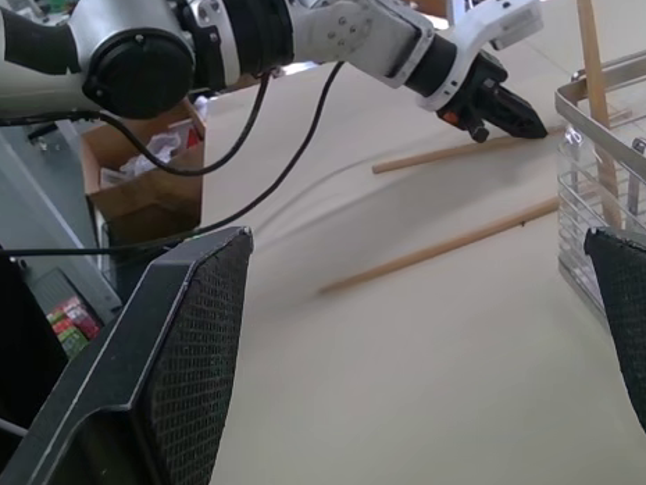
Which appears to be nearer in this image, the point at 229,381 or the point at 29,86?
the point at 229,381

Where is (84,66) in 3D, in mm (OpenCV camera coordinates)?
(-137, -101, 313)

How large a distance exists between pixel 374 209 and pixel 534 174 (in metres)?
0.133

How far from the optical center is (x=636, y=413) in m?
0.083

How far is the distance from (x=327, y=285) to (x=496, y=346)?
0.423ft

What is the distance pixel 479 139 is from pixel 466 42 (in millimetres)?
85

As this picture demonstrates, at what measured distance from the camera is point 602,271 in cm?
9.6

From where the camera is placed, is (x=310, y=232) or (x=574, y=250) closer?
(x=574, y=250)

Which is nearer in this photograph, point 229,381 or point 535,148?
point 229,381

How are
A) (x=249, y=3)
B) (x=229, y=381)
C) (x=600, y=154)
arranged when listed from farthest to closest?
(x=249, y=3)
(x=600, y=154)
(x=229, y=381)

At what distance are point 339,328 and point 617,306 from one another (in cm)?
28.6

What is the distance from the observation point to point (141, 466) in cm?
6.3

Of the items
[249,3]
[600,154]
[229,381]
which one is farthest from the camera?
[249,3]

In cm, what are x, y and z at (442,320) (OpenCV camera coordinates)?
(7.7, 5.0, 35.3)

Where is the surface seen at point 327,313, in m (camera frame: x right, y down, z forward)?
(0.003, 0.048, 0.382)

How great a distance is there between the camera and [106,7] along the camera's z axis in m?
0.313

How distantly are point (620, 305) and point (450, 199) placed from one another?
1.182 ft

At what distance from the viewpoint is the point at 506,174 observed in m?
0.448

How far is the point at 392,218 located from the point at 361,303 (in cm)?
9.1

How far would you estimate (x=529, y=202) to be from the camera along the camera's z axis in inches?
16.35

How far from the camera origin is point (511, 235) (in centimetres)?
39.2

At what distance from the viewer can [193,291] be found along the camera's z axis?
7.4cm

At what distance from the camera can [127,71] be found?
0.310 m
